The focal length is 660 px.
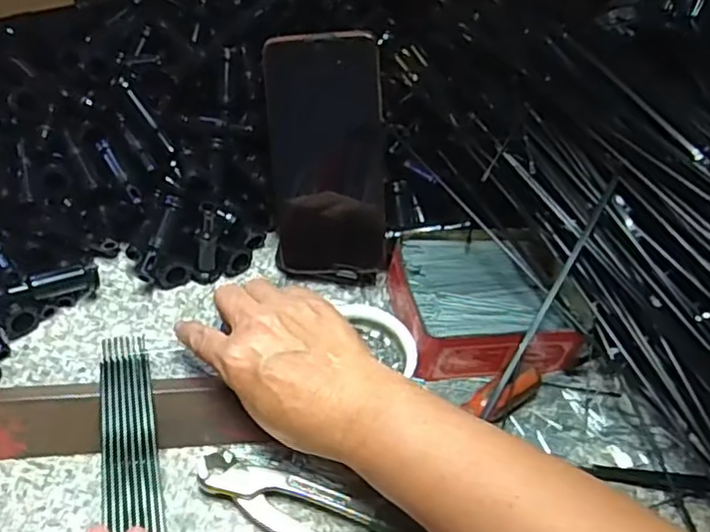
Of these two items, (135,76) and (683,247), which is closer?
(683,247)

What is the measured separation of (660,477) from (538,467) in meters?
0.183

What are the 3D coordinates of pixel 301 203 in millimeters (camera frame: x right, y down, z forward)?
(-49, -55, 577)

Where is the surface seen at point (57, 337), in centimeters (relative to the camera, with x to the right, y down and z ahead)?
(-20.9, 5.0, 44.5)

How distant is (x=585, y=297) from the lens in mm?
469

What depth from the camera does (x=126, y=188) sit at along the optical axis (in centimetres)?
46.8

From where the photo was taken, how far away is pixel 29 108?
0.490m

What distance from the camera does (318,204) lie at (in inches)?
22.77

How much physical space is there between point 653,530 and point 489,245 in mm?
268

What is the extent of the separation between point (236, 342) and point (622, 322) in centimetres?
26.3

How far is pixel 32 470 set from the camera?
37.7 centimetres

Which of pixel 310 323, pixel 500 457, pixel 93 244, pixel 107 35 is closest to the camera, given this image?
pixel 500 457

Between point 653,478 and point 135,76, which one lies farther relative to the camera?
point 135,76

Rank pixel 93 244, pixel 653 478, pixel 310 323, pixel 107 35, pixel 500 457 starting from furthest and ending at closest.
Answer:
pixel 107 35, pixel 93 244, pixel 653 478, pixel 310 323, pixel 500 457

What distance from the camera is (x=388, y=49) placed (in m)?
0.593

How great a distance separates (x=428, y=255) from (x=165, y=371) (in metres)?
0.207

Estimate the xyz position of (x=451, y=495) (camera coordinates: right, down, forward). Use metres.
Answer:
(0.043, 0.104, 0.302)

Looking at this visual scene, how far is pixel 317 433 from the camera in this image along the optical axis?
34.1cm

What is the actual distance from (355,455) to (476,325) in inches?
6.36

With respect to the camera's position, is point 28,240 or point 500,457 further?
point 28,240

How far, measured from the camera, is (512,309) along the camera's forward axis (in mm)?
470

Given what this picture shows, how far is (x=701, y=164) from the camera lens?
1.497 feet

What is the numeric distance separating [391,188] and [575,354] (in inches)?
7.21
